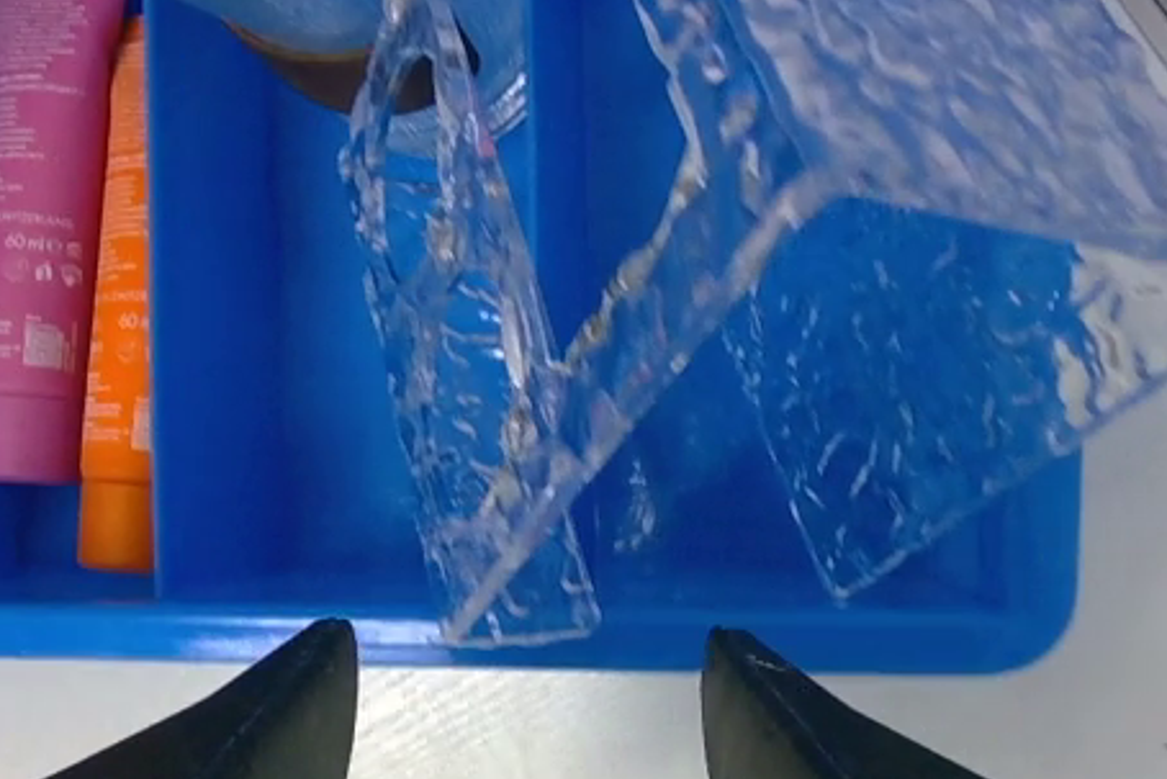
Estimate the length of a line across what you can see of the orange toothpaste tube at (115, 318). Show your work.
Real size ≈ 13.2 cm
Edges: (115, 70), (115, 569)
Size in the image = 569 - 70 = 499 px
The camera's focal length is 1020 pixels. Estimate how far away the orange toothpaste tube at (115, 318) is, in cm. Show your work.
Distance from the camera = focal length * real size / size in the image = 1020 * 13.2 / 499 = 27.0 cm
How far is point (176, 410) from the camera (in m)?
0.222
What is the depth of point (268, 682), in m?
0.116
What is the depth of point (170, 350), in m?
0.220
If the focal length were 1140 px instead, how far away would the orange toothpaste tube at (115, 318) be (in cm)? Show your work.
Distance from the camera = focal length * real size / size in the image = 1140 * 13.2 / 499 = 30.2 cm
